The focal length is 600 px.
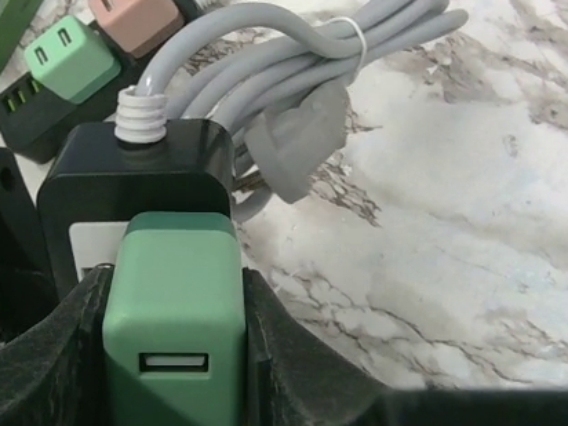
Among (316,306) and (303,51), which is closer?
(303,51)

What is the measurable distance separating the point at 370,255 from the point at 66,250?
22.8cm

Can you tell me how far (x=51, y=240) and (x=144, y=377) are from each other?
0.183ft

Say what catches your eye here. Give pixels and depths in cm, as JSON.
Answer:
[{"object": "plug", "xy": [171, 265], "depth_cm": 12.0}]

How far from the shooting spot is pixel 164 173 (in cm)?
13.9

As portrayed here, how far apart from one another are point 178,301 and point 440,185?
0.262m

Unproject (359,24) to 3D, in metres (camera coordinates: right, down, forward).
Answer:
(0.024, -0.063, 0.205)

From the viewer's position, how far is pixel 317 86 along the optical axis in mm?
208

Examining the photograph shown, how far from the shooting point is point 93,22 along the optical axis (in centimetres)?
38.1

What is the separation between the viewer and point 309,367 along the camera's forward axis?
86mm

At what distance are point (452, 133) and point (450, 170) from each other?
21mm

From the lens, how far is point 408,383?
33.3cm

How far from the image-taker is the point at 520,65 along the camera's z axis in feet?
1.150

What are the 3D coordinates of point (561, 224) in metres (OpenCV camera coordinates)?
(0.142, 0.006, 0.332)

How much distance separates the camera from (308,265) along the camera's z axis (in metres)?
0.356

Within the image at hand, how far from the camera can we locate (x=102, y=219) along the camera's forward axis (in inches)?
5.67

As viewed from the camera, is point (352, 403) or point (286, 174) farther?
point (286, 174)

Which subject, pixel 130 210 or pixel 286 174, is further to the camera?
pixel 286 174
